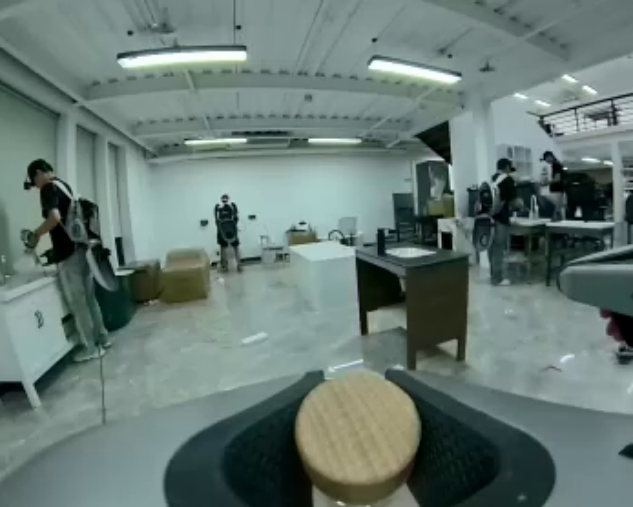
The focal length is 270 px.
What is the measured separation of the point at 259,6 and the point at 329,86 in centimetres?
166.6

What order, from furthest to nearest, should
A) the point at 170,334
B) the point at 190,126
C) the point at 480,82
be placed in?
the point at 190,126 → the point at 480,82 → the point at 170,334

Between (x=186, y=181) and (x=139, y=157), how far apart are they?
108.7 cm

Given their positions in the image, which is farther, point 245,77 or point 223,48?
point 245,77

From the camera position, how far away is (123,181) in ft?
14.529

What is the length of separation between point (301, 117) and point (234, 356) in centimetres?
442.9

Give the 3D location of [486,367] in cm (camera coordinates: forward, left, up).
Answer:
(159.1, -112.6, -79.4)

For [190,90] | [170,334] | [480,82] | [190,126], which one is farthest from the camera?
[190,126]

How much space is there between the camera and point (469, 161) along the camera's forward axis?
4.373 m

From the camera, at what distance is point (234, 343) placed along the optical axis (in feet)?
7.926

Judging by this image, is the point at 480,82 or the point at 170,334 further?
the point at 480,82

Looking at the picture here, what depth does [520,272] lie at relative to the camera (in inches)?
136.64

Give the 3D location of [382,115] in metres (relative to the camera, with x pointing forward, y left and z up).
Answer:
(5.057, -1.284, 2.788)

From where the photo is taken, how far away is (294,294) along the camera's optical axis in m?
3.764

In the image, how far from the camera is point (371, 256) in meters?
1.971

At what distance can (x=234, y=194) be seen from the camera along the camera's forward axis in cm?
574.7

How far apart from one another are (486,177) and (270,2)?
3.810 meters

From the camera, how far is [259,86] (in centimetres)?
319.2

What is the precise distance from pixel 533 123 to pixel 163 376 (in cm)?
756.8

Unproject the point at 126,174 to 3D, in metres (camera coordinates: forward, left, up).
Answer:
(4.436, 3.451, 1.377)

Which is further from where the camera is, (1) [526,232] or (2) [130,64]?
(1) [526,232]

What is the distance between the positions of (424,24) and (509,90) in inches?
91.30

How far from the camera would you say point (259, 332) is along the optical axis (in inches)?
103.60
